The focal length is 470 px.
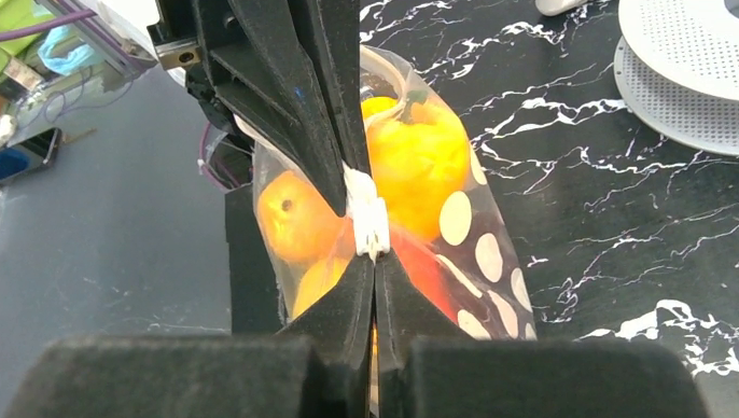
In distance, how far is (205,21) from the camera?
6.50 inches

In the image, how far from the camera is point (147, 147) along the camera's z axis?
629 millimetres

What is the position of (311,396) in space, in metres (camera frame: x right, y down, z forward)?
(-0.005, 0.016, 0.040)

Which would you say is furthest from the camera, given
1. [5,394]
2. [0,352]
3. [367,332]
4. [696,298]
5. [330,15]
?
[0,352]

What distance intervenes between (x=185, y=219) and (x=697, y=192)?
0.498 metres

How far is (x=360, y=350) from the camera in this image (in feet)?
0.235

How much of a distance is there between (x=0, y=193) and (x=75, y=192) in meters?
0.172

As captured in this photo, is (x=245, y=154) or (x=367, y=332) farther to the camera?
(x=245, y=154)

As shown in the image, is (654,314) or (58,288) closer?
(654,314)

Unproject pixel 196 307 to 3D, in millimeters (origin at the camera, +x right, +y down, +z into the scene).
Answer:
(-172, 98, 473)

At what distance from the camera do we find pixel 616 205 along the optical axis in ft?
1.204

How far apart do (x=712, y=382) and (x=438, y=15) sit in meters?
0.443

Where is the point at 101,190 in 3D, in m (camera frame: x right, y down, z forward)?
(-0.353, -0.025, 0.621)

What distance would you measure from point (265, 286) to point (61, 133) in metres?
0.502

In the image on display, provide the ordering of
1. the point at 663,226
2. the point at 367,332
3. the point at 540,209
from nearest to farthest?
the point at 367,332 < the point at 663,226 < the point at 540,209

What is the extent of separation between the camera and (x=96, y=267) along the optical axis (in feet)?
1.819

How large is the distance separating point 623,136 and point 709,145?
0.062 meters

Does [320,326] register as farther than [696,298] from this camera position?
No

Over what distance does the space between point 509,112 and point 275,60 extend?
34.2 centimetres

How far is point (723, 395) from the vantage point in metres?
0.289

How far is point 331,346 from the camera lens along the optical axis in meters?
0.075

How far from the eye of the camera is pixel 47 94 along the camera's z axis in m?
0.797

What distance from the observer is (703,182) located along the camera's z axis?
34.9 cm
